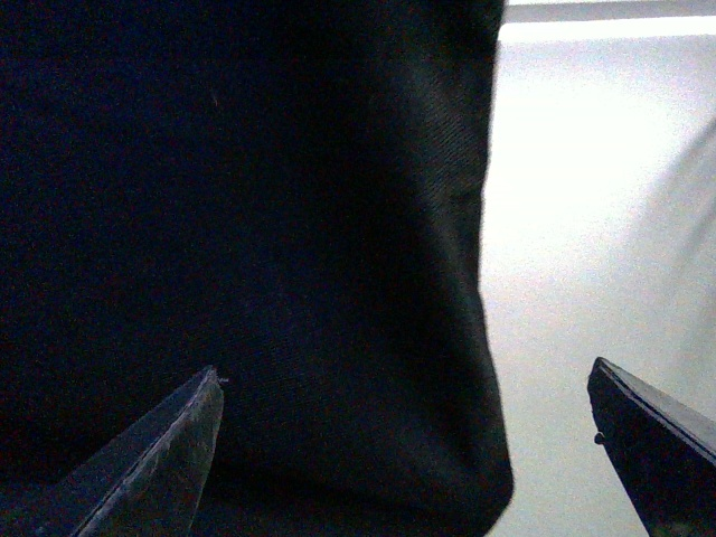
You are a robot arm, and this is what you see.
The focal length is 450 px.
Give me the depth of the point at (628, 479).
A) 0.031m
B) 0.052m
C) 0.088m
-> C) 0.088m
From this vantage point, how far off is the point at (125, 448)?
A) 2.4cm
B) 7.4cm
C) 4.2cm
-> B) 7.4cm
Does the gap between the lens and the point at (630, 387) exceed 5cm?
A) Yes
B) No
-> A) Yes
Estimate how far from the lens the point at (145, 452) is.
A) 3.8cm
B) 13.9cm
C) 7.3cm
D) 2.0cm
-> C) 7.3cm
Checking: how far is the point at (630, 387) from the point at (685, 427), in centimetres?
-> 1.3cm
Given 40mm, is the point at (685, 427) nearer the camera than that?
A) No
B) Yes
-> A) No
